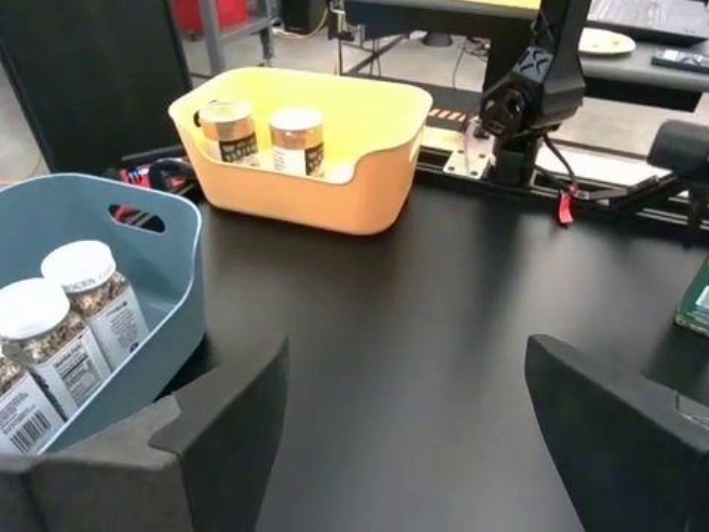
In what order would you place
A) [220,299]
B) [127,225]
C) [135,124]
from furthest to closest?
[135,124], [220,299], [127,225]

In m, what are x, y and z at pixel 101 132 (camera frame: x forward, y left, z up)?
(1.650, 0.866, 0.458)

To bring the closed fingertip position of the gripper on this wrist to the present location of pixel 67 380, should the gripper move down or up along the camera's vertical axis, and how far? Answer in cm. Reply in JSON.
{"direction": "down", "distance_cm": 6.0}

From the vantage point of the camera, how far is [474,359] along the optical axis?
0.42m

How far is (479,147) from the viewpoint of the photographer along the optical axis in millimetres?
705

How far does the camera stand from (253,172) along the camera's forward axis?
526mm

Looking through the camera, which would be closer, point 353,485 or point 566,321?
point 353,485

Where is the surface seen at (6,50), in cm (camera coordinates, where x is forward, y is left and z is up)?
(135.7, 97.5, 60.3)

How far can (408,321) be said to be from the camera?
1.487 feet

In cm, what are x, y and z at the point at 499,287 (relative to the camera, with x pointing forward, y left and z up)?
(48.9, -15.0, -2.2)

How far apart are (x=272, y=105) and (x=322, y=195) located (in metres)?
0.21

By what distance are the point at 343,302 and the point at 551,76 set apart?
1.094 ft

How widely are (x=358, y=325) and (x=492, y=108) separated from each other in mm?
320

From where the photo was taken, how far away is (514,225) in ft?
1.88

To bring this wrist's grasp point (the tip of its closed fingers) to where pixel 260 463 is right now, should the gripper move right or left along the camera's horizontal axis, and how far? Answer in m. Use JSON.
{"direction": "left", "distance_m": 0.030}

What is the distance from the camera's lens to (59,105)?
1.52 metres

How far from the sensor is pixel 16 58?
1386mm

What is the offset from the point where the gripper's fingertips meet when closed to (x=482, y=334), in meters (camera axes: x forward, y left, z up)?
(0.330, -0.106, -0.043)

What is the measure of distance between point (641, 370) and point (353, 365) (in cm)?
25.1

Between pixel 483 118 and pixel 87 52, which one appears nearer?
pixel 483 118

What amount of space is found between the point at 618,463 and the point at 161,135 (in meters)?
2.00

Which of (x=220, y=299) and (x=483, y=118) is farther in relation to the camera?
(x=483, y=118)

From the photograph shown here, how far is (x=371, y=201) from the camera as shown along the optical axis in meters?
0.52

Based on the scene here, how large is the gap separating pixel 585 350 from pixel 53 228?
49.2 cm

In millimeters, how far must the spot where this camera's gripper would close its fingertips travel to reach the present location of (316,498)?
260

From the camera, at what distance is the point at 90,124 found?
161.6 centimetres

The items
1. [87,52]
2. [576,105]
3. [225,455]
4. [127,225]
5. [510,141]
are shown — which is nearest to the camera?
[225,455]
